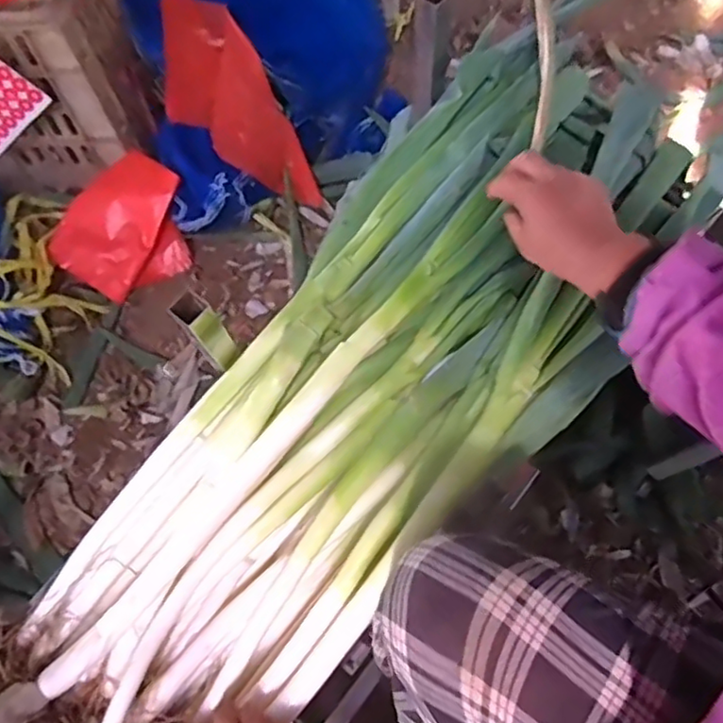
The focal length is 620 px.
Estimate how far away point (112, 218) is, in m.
0.916
